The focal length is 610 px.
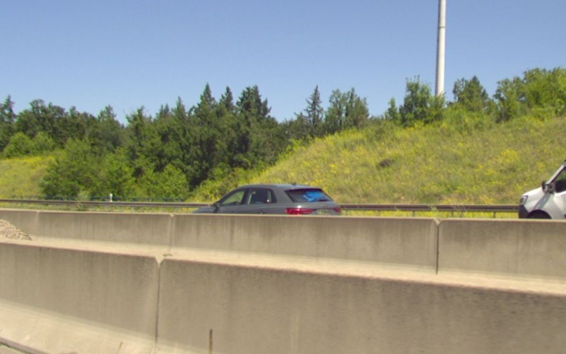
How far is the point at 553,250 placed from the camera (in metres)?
6.55

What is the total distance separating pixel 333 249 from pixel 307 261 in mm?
554

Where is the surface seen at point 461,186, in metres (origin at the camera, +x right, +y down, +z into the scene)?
(9.30, 0.45, 30.86)

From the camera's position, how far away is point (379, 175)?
118 feet

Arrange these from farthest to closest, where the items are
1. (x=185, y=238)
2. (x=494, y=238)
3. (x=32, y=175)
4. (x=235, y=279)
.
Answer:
(x=32, y=175) > (x=185, y=238) > (x=235, y=279) > (x=494, y=238)

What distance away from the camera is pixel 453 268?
7.37 meters

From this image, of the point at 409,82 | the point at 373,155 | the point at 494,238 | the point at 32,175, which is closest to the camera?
the point at 494,238

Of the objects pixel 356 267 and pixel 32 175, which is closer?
pixel 356 267

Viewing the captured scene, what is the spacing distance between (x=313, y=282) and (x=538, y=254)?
3367 millimetres

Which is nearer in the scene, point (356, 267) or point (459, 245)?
point (459, 245)

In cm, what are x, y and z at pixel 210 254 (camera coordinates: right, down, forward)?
(-126, 133, 1096)

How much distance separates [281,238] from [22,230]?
9897 millimetres

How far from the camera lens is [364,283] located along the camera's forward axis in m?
8.21

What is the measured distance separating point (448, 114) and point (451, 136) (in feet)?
13.2

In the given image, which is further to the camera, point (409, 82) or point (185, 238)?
point (409, 82)

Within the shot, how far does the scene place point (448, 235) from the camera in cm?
747

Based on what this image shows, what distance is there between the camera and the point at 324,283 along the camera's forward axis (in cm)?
871

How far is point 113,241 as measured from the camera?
43.9 feet

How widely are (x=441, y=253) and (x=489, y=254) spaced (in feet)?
2.45

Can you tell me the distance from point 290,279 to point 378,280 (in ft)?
5.32

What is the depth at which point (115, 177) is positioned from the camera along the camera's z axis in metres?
69.3

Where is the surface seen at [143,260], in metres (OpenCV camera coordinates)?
(-2.70, 1.60, 12.35)

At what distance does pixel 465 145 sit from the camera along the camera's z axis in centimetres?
3514
